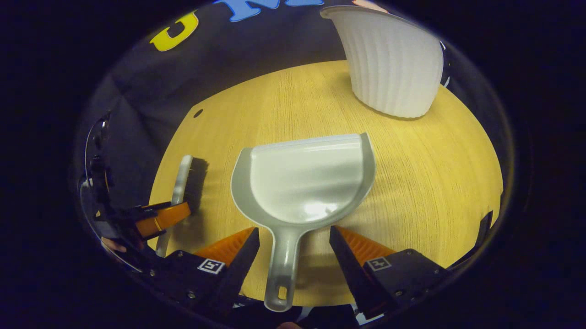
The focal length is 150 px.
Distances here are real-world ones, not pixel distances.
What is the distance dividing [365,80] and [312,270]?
0.347m

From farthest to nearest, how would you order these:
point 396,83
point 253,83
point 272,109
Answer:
point 253,83 → point 272,109 → point 396,83

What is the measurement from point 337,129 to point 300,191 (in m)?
0.141

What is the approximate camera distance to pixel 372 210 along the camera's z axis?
0.166 metres

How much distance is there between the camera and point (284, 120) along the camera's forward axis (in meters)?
0.292

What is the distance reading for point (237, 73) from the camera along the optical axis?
455 millimetres

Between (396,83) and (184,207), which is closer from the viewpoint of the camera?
(396,83)

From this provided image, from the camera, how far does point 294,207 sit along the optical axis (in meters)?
0.199

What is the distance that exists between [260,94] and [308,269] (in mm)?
481

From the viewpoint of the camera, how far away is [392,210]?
156 mm

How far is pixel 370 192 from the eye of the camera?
7.06 inches

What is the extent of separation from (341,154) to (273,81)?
1.292 feet

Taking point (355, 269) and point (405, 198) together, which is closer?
point (355, 269)

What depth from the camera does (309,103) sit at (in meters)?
0.299

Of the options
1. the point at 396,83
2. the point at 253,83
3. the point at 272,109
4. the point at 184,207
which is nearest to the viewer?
the point at 396,83

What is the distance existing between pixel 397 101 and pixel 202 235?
1.496ft

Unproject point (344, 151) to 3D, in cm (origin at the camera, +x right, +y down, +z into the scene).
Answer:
(7.6, -3.0, 21.3)

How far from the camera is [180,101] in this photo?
484 millimetres

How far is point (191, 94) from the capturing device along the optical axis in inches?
19.30

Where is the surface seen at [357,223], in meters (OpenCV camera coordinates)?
(0.082, 0.081, 0.165)

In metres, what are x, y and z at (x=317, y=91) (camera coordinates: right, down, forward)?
(0.057, -0.218, 0.315)
